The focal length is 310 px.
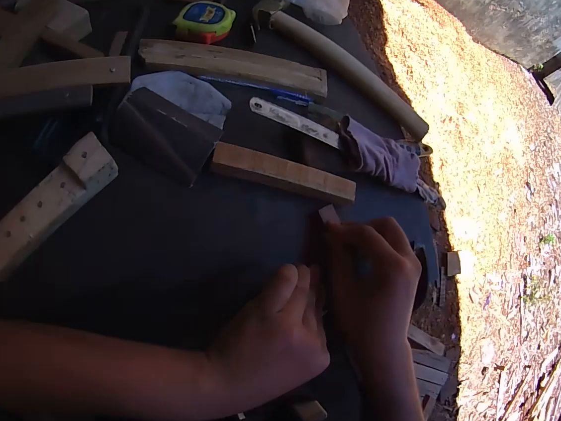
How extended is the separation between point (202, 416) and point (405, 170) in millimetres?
331

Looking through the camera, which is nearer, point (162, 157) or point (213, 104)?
point (162, 157)

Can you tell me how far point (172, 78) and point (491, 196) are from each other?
1.860 m

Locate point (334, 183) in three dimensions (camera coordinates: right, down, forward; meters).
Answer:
(0.055, -0.028, 0.308)

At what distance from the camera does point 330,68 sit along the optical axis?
1.252ft

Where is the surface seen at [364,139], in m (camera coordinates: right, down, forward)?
(0.095, -0.079, 0.326)

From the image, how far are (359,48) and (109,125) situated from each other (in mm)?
1420

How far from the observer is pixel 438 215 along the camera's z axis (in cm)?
130.8

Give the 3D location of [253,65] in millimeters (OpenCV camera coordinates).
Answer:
(-25, -167, 324)

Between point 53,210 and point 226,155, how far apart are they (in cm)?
16.2

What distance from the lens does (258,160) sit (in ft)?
0.929

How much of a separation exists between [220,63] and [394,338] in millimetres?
327

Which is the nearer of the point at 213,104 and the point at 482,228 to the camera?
the point at 213,104

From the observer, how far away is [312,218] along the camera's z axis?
11.83 inches

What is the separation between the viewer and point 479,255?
4.662 ft

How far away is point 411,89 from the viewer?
4.628 ft

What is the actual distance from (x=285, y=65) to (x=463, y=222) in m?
1.434

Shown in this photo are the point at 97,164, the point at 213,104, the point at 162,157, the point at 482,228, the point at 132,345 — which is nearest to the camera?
the point at 132,345

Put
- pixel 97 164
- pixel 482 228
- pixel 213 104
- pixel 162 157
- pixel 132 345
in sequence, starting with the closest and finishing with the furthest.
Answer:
pixel 132 345 < pixel 97 164 < pixel 162 157 < pixel 213 104 < pixel 482 228

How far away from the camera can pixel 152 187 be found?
0.264 m

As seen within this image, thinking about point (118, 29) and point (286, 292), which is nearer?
point (286, 292)

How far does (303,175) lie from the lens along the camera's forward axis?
298 millimetres

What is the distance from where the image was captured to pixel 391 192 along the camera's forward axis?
0.361 metres
